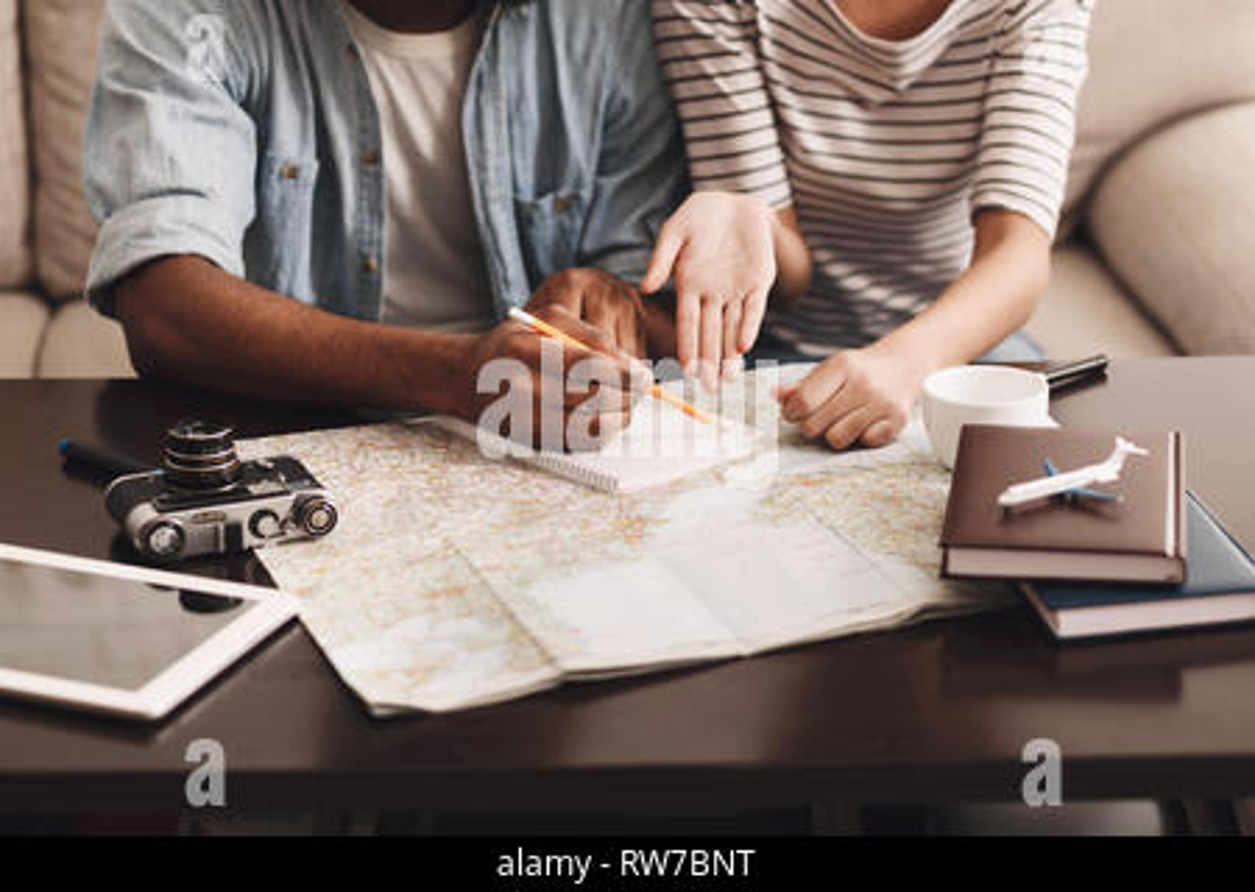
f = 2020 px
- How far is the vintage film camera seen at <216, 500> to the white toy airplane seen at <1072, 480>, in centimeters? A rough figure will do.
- Approximately 51 centimeters.
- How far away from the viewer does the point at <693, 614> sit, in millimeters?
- I'd say 1140 millimeters.
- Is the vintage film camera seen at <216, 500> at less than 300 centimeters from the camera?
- yes
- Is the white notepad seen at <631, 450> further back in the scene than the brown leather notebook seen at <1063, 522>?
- yes
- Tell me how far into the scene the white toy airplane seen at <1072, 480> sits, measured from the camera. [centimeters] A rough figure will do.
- Somewhere near 117 centimeters.
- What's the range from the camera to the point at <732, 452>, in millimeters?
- It's about 1359 millimeters away.
